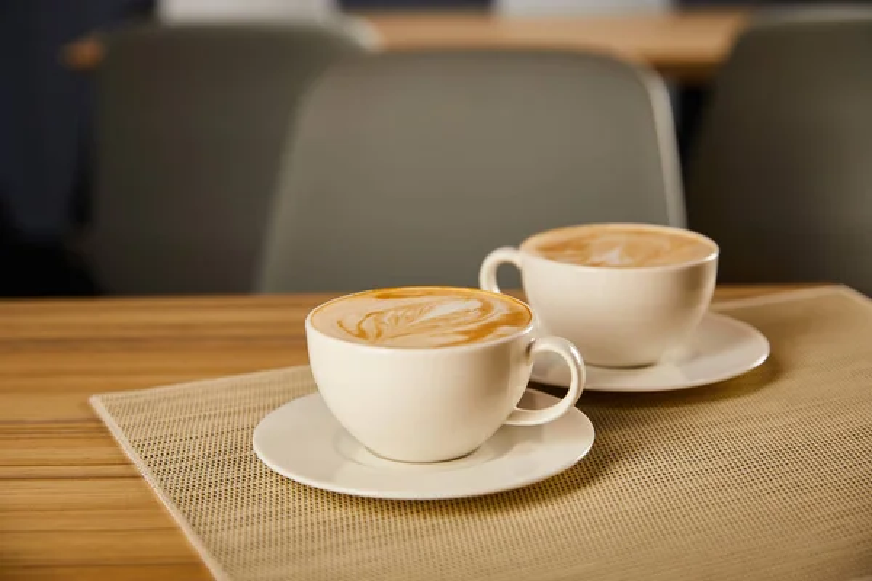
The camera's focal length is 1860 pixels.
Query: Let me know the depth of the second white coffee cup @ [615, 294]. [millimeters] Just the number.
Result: 1024
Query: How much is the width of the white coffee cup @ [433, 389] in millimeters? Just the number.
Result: 83
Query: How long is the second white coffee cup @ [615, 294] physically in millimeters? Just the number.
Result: 130
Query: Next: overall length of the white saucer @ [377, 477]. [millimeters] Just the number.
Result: 162
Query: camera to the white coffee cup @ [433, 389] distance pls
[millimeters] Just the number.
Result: 890
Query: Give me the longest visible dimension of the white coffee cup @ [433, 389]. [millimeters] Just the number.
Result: 127
